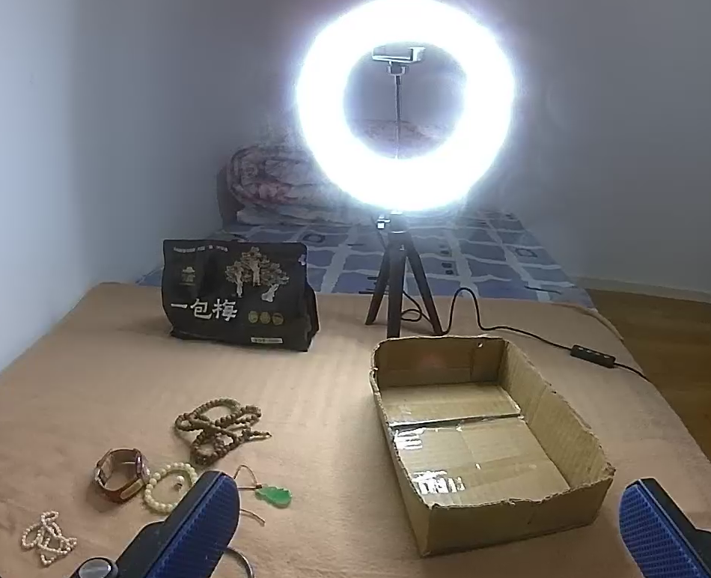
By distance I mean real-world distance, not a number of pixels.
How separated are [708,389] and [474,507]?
1308mm

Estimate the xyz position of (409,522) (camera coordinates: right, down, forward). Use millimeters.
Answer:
(42, 197, 354)

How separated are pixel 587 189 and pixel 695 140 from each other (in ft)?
2.001

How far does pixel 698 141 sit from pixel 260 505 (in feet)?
7.170

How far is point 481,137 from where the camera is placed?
1.757 ft

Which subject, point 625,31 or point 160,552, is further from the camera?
point 625,31

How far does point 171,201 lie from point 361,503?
1.008 metres

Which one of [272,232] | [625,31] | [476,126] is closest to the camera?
[476,126]

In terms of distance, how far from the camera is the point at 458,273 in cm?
102.0

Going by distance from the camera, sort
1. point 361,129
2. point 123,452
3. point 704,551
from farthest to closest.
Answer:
point 361,129 → point 123,452 → point 704,551

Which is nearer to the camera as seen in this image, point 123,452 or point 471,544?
point 471,544

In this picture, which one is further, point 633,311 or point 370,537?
point 633,311

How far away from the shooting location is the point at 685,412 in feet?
3.303

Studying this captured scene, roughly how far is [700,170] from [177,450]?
2219 mm

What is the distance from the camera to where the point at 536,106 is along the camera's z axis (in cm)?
165.1

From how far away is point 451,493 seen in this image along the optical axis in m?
0.376

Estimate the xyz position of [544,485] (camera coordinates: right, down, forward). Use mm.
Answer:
(173, 182, 375)

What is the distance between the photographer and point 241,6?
1331mm

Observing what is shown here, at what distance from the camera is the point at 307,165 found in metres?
1.377

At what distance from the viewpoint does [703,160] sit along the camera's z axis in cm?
159.7

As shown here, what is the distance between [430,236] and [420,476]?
1.005 m

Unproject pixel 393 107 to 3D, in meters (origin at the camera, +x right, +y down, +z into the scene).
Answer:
(0.044, -0.244, 0.583)

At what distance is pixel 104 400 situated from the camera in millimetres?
516
